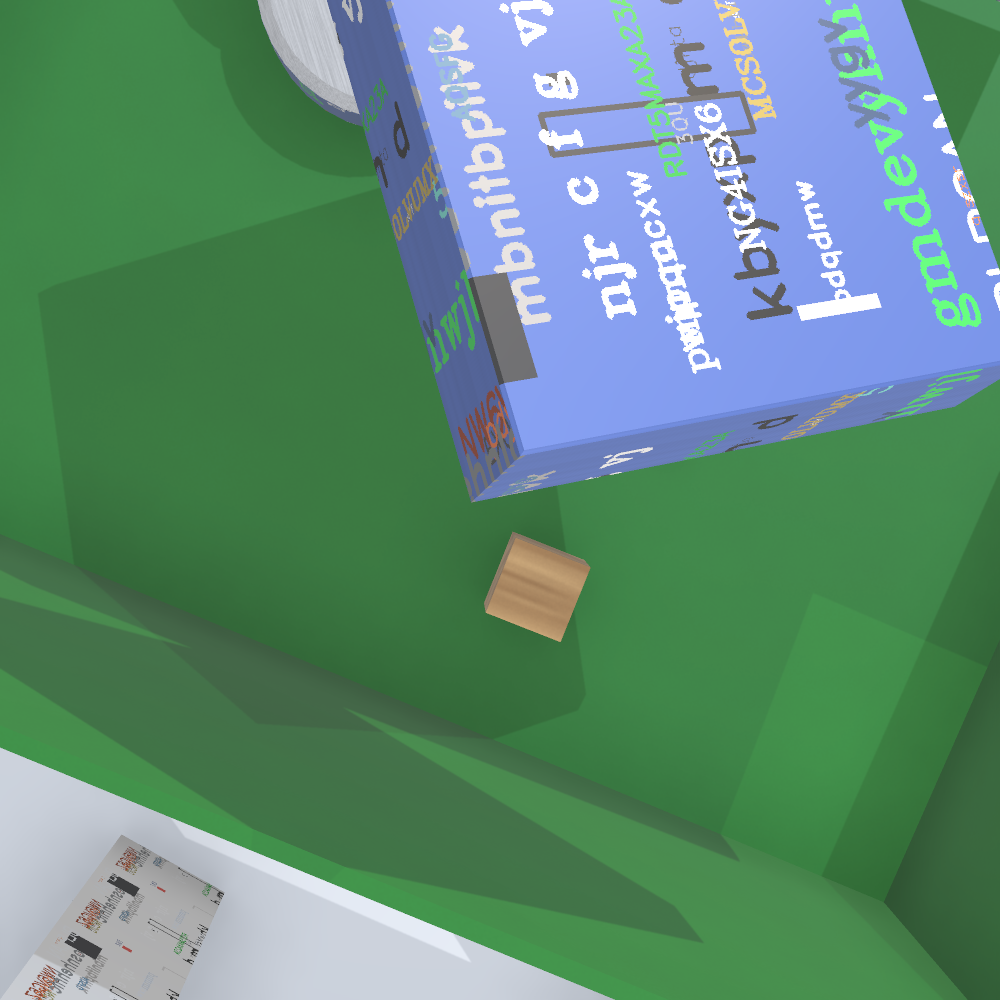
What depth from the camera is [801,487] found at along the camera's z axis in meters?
0.591

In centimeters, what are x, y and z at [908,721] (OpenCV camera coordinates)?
(13.7, 7.4, 59.6)

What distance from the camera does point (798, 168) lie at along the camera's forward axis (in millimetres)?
381

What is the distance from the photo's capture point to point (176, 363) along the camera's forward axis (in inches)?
22.91

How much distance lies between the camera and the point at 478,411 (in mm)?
355

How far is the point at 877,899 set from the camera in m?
0.600

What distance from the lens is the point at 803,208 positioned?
1.242ft

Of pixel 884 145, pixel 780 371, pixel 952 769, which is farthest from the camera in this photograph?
pixel 952 769

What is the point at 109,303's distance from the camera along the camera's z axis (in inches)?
22.83

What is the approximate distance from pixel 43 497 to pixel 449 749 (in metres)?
0.160

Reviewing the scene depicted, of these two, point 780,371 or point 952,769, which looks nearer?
point 780,371

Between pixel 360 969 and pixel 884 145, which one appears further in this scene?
pixel 360 969

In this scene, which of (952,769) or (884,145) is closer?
(884,145)

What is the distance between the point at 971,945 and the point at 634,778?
0.126m

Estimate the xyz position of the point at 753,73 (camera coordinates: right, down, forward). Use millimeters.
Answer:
(55, -92, 385)

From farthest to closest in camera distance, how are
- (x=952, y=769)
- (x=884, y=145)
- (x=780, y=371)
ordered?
(x=952, y=769) → (x=884, y=145) → (x=780, y=371)

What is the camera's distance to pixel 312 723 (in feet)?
1.637

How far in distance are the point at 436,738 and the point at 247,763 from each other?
135mm

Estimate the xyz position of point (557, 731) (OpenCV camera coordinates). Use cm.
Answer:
(1.9, 7.7, 59.3)

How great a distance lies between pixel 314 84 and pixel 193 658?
17.9 centimetres

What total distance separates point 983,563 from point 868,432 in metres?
0.059

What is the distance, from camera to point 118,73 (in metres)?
0.576

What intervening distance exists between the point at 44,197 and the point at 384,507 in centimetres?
15.0
